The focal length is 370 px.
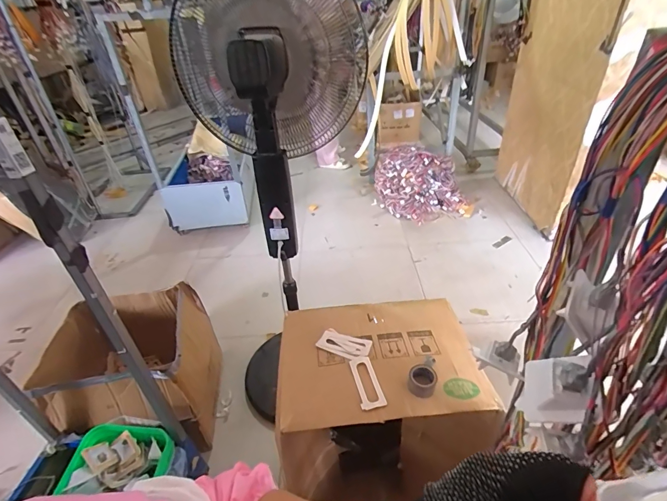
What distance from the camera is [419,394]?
0.65m

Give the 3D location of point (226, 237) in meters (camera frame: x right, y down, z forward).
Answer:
(-0.602, -0.074, 2.092)

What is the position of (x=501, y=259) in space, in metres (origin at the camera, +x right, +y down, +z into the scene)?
(0.794, 0.042, 1.759)

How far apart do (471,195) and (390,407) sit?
1.90 metres

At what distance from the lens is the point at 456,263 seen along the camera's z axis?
5.943 ft

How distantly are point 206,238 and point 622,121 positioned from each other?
6.793 ft

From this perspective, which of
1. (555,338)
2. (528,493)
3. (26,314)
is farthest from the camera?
(26,314)

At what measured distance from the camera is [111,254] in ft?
6.80

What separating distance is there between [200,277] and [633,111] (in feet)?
6.14

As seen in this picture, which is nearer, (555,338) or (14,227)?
(555,338)

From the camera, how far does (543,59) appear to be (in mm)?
1919

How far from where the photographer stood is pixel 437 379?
0.68m

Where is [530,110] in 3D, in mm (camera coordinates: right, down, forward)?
(1121, -792, 2112)

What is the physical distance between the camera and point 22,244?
196.9cm

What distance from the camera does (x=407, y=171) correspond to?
2.20m

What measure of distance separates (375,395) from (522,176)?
1949 millimetres

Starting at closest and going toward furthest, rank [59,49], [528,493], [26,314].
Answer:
[528,493] < [26,314] < [59,49]

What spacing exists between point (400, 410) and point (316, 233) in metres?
1.43

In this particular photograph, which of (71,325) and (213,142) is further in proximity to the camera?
(213,142)

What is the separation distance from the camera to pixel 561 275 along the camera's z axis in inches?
14.23

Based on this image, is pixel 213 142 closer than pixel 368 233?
No

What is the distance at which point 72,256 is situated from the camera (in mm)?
606

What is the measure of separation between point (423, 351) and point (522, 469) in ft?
1.75
